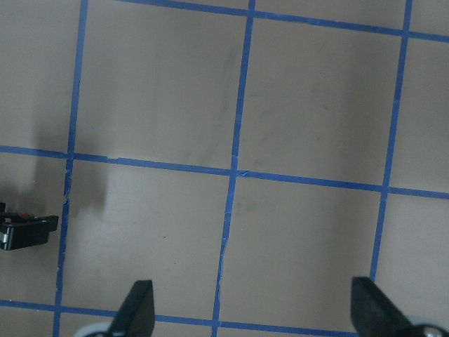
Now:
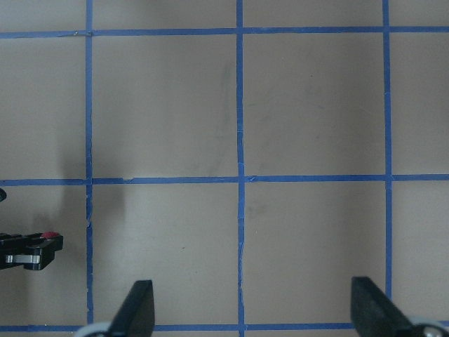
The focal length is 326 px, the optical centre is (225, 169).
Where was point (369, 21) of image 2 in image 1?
[389, 22]
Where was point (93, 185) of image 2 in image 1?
[74, 160]
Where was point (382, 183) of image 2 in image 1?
[378, 194]
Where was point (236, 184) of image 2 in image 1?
[227, 177]
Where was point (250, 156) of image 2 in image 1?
[245, 149]
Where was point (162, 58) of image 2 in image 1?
[163, 32]
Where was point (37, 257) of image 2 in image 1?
[5, 236]
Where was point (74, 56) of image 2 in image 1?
[67, 16]
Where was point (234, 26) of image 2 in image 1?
[245, 7]
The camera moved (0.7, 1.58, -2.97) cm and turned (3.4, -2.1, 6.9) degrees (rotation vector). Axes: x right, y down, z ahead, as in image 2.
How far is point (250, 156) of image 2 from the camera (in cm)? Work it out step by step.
In image 1: (245, 149)
Lens distortion: small
Without the rotation = (245, 149) rotated by (-3.4, 2.1, -6.9) degrees = (256, 165)
Parallax in y = 165 - 156 = 9 px, too small to triangulate
Depth by eye ≈ 51.9 cm
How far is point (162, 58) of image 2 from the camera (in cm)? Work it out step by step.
In image 1: (163, 32)
Lens distortion: small
Without the rotation = (163, 32) rotated by (-3.4, 2.1, -6.9) degrees = (162, 62)
Parallax in y = 62 - 58 = 4 px, too small to triangulate
Depth by eye ≈ 51.8 cm
